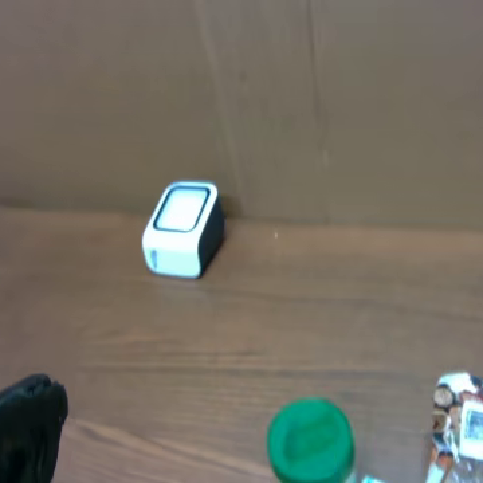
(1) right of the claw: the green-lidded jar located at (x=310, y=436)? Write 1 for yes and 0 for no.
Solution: 1
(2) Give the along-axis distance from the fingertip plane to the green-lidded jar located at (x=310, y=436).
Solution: Roughly 16.5 cm ahead of the tips.
